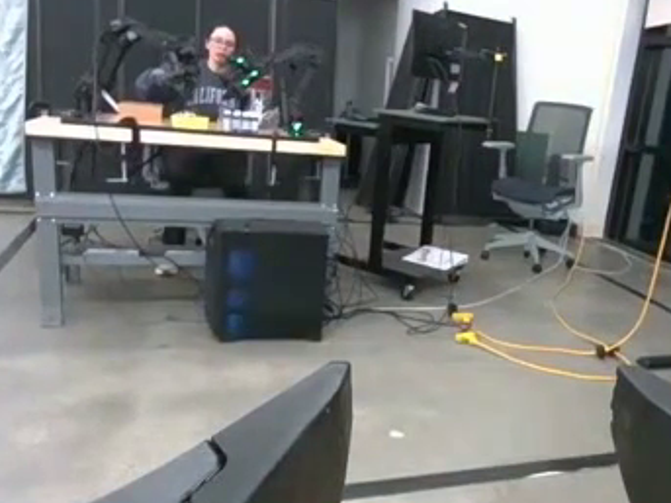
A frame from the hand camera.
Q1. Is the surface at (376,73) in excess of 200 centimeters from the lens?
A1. Yes.

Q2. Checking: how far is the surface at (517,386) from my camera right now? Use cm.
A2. Approximately 229.8 centimeters.

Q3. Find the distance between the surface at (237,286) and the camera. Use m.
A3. Approximately 2.505 meters.

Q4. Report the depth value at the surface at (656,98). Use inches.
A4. Approximately 168.6 inches.

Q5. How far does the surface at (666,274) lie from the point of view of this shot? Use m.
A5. Approximately 3.949 meters.

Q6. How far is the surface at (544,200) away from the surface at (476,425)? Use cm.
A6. Approximately 221.4 centimeters.

